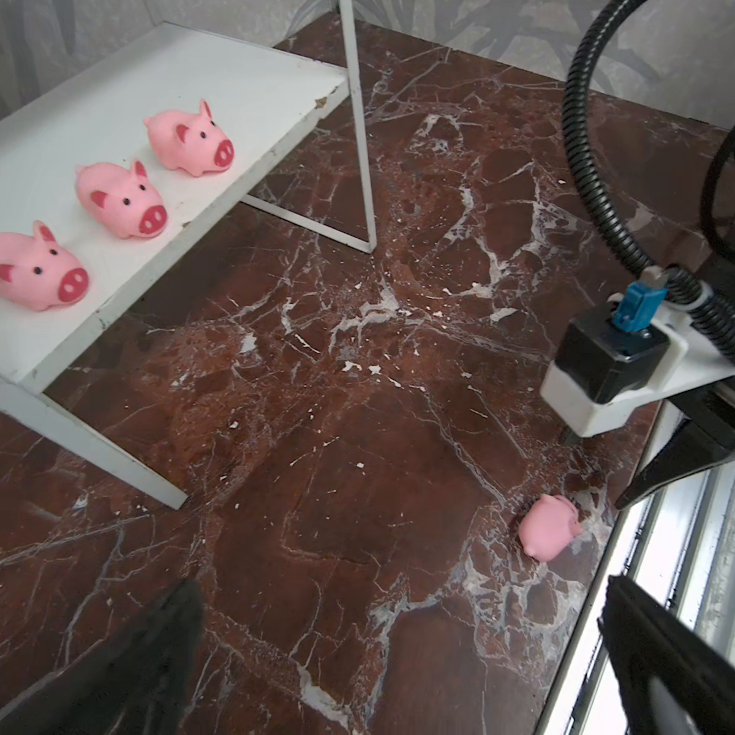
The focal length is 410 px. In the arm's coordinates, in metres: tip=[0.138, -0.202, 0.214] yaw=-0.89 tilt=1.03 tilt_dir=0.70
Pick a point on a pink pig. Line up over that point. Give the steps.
Pink pig: at (119, 197)
Going straight down, the gripper lands at: (409, 631)
Error right in the picture ≈ -0.140 m
Error up in the picture ≈ 0.173 m
Picture right, in the arm's axes = (cos(yaw), sin(yaw)) = (cos(-0.89), sin(-0.89)) = (0.629, -0.777)
Picture up, in the arm's axes = (-sin(yaw), cos(yaw)) = (0.777, 0.629)
Move = error right × picture right + error up × picture up = -0.140 × (0.629, -0.777) + 0.173 × (0.777, 0.629) = (0.046, 0.218) m
Goal = tip + move = (0.138, -0.202) + (0.046, 0.218) = (0.184, 0.016) m
Distance to move = √(0.046² + 0.218²) = 0.223 m
Lined up before moving (within 0.02 m)? 0.223 ≥ 0.02, so no
